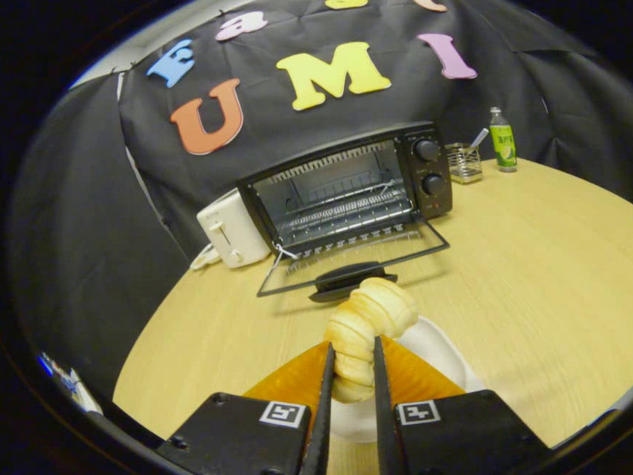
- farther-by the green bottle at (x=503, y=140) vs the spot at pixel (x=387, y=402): 12.6 inches
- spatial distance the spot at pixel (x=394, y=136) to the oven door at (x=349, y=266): 8.7 inches
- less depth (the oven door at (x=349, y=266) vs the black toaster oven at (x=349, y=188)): the oven door
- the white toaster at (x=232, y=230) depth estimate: 17.3 inches
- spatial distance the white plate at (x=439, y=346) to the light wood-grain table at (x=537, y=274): 6.4 inches
